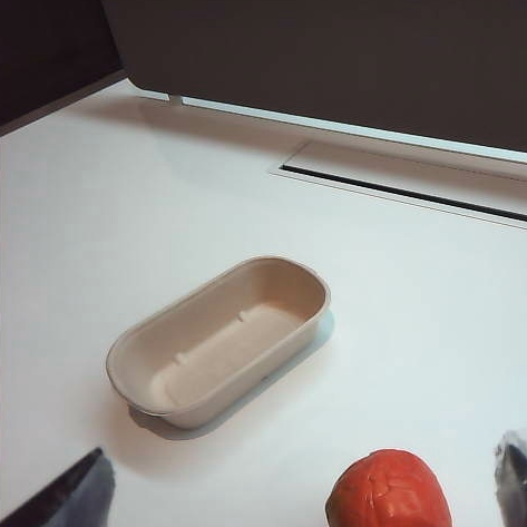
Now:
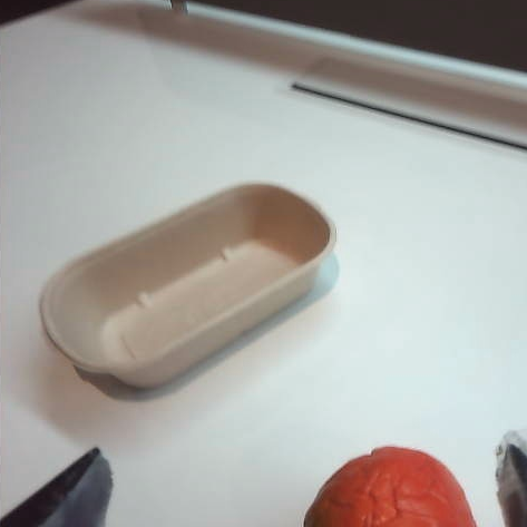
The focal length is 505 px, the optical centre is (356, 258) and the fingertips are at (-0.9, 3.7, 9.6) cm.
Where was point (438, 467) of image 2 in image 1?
[416, 459]
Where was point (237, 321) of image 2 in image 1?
[260, 369]
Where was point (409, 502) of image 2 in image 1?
[397, 481]
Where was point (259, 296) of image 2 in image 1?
[276, 348]
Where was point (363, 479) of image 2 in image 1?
[365, 470]
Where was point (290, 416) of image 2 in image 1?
[306, 440]
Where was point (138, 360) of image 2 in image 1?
[183, 407]
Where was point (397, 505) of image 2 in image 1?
[388, 483]
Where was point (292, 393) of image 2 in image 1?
[306, 423]
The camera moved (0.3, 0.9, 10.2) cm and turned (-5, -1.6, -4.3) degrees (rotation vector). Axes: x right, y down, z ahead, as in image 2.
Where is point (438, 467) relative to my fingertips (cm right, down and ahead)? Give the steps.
Same point in image 1: (416, 459)
Lens distortion: small
With the camera's turn undone = (416, 459) rotated by (5, 1.6, 4.3) degrees = (415, 414)
Disparity in y = 414 - 467 = -53 px
Pixels from centre = 414 - 258 = 156 px
Depth = (focal length * move down - pixels from centre * move ahead) / disparity = (505 * 0.9 - 156 * 10.2) / (-53) = (454.5 - 1591.2) / (-53) = -1136.7 / (-53) = 21.4 cm
Right of the camera = (x - centre x) * depth / focal length = (438 - 356) * 21.4 / 505 = 3.5 cm
Down from the camera = (y - centre y) * depth / focal length = (467 - 258) * 21.4 / 505 = 8.9 cm
Offset = (right, down, depth) - fingertips = (3.5, 8.9, 21.4) - (-0.9, 3.7, 9.6) = (4.4, 5.2, 11.8) cm
Between the fingers? no
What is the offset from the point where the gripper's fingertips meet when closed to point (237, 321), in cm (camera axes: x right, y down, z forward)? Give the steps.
Same point in image 1: (260, 369)
Lens distortion: small
With the camera's turn undone = (260, 369) rotated by (5, 1.6, 4.3) degrees = (270, 316)
Disparity in x = 270 - 237 = 33 px
Pixels from centre = 270 - 356 = -86 px
Depth = (focal length * move right - pixels from centre * move ahead) / disparity = (505 * 0.3 - (-86) * 10.2) / 33 = (151.5 - (-877.2)) / 33 = 1028.7 / 33 = 31.2 cm
Right of the camera = (x - centre x) * depth / focal length = (237 - 356) * 31.2 / 505 = -7.4 cm
Down from the camera = (y - centre y) * depth / focal length = (321 - 258) * 31.2 / 505 = 3.9 cm
Offset = (right, down, depth) - fingertips = (-7.4, 3.9, 31.2) - (-0.9, 3.7, 9.6) = (-6.5, 0.2, 21.6) cm
Between the fingers? no
